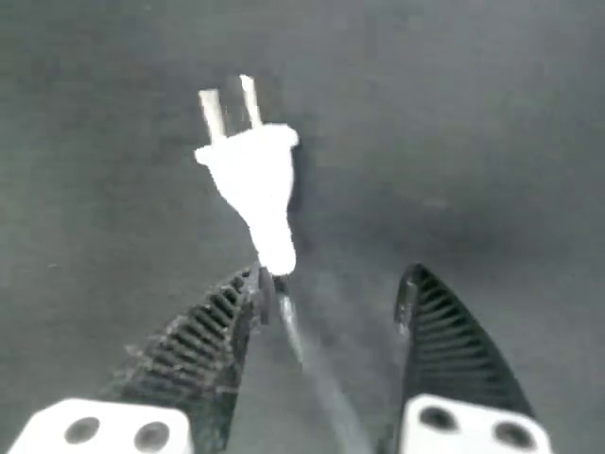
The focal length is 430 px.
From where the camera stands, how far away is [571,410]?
16.8 cm

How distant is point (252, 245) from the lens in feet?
0.457

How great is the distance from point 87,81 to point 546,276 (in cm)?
15.2

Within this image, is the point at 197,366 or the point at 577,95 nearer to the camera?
the point at 197,366

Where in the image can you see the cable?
[307,359]

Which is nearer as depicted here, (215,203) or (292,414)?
(215,203)

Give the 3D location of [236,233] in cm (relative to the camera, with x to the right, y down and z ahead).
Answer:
(-1.9, 0.4, 13.8)

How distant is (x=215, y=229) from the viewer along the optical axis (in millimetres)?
137

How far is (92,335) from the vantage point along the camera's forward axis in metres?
0.159

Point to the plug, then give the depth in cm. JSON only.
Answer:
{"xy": [250, 180], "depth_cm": 12.0}

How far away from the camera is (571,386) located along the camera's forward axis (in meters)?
0.162

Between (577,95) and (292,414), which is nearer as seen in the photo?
(577,95)

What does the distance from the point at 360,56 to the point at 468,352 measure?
77mm

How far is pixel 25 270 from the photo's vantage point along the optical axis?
5.80 inches

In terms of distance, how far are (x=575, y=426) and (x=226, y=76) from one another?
18.8 cm

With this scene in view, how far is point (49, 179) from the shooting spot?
132 mm

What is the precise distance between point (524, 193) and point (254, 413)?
12.9 centimetres

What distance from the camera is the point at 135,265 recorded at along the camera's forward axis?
145 millimetres

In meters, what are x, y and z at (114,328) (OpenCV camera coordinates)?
(-0.066, 0.039, 0.157)
